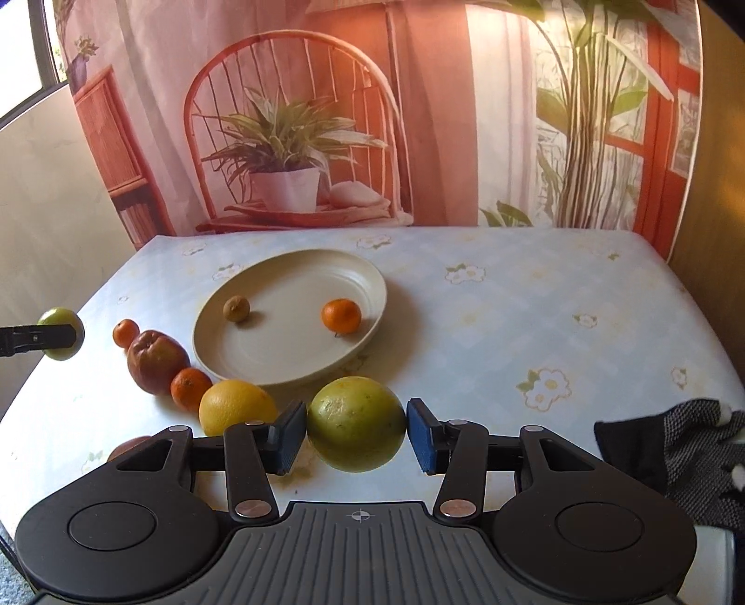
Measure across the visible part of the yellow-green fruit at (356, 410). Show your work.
True span ≈ 3.9 cm
Edges: (356, 376), (356, 472)
Apparent span = 472 - 376 = 96 px
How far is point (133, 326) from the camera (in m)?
0.363
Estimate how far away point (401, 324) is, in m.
0.326
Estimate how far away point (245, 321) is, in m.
0.358
